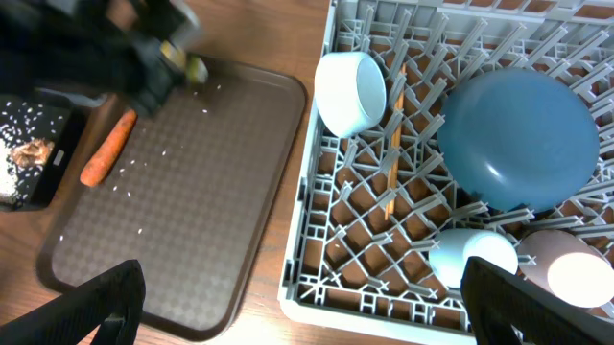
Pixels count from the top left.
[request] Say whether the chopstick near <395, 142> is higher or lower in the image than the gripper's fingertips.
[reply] Higher
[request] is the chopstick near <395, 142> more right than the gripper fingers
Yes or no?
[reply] Yes
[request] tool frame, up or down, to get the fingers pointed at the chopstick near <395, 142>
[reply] Down
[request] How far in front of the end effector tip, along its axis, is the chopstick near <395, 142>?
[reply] 13.8 in
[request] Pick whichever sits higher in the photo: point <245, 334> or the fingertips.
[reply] The fingertips
